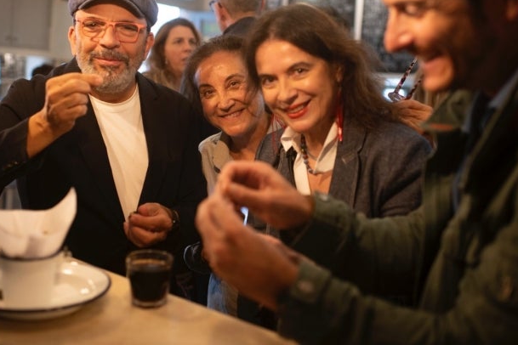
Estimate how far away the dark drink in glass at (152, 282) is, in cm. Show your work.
Edges: (149, 249), (149, 307)
Physical size ≈ 12.5 cm
Size in the image = 307 − 249 = 58 px
Focal length ≈ 560 px
Distance = focal length × physical size ÷ size in the image = 560 × 12.5 ÷ 58 = 120.7 cm
